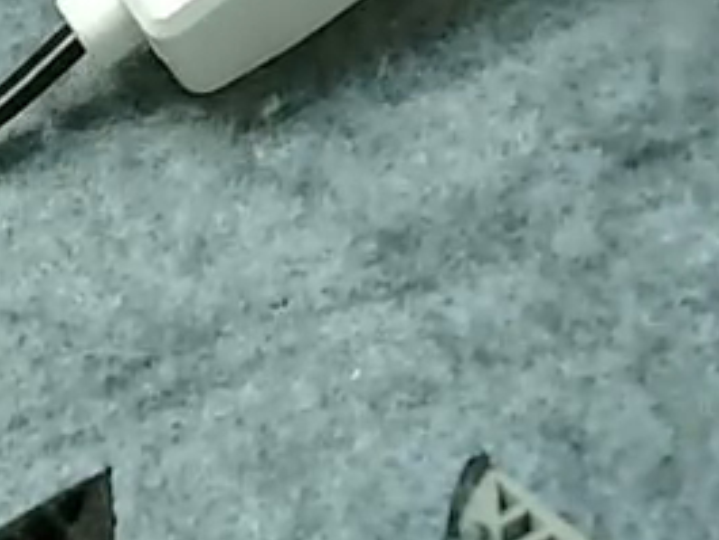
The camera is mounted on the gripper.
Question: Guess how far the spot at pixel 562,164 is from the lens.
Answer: 153 mm

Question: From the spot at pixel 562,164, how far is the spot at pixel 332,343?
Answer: 35 mm

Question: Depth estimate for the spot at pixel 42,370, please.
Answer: 146 mm

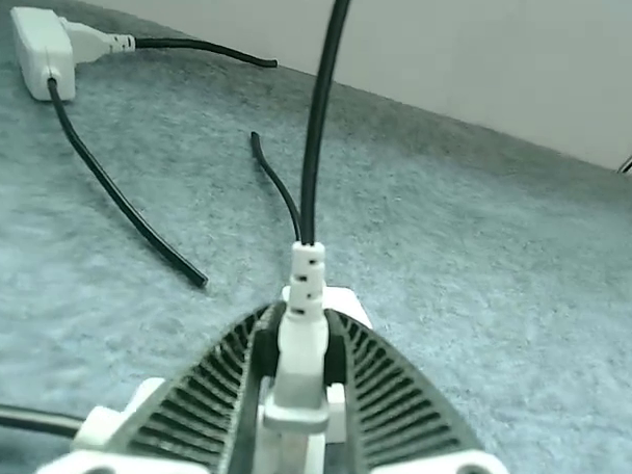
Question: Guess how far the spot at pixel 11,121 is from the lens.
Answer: 221 mm

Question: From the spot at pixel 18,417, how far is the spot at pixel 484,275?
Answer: 207 mm

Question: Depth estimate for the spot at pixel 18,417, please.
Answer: 115 mm

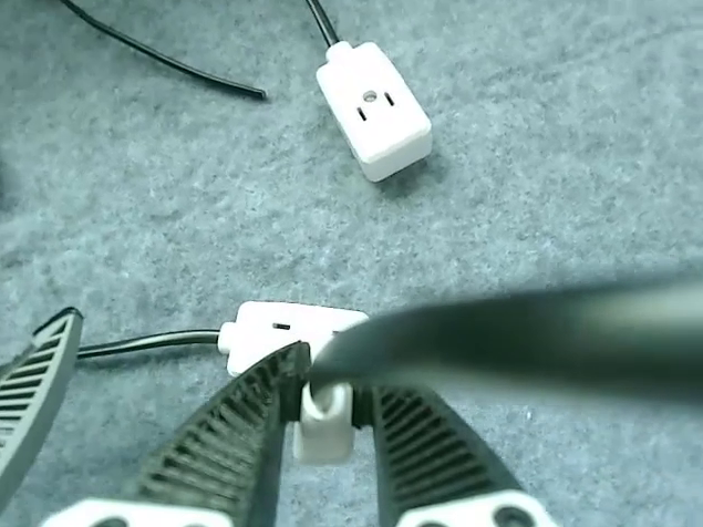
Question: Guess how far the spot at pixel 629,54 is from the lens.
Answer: 201 mm

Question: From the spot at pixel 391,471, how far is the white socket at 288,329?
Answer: 87 mm

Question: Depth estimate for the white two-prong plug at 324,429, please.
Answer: 110 mm

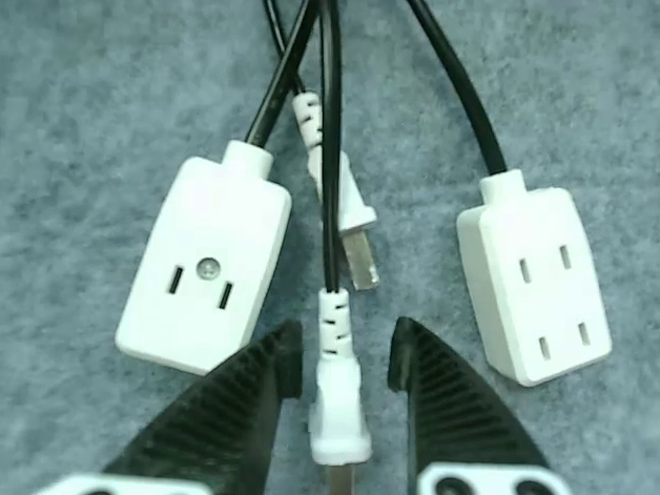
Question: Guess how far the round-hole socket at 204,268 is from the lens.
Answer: 118 mm

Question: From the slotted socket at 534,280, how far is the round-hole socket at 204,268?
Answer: 88 mm

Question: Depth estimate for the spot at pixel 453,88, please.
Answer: 146 mm

